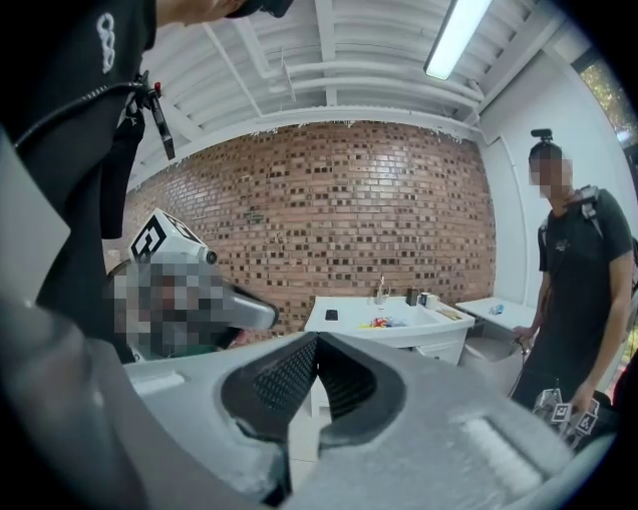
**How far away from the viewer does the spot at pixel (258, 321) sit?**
0.14 m.

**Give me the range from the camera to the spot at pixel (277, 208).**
1.26 m.

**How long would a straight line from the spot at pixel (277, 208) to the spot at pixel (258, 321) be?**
1.25 m.

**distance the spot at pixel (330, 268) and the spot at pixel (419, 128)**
1.70 m.

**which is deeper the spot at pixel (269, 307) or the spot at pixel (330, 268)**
The spot at pixel (330, 268).

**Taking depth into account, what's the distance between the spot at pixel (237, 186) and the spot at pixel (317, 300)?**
1.30 m.

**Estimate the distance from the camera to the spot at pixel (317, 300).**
1.21 m.

